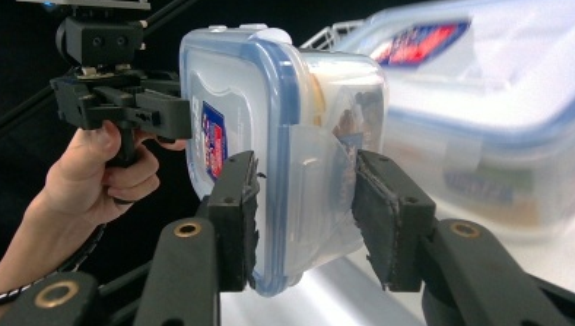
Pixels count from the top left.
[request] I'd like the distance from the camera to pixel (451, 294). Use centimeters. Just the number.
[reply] 6.4
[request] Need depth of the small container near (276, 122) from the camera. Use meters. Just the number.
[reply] 0.095
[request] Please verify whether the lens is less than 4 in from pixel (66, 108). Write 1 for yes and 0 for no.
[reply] 0
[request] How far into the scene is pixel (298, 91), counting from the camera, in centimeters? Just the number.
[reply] 9.4
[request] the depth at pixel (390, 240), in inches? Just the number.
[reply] 3.1
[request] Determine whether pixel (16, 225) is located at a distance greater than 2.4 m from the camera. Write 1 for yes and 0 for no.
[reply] 0
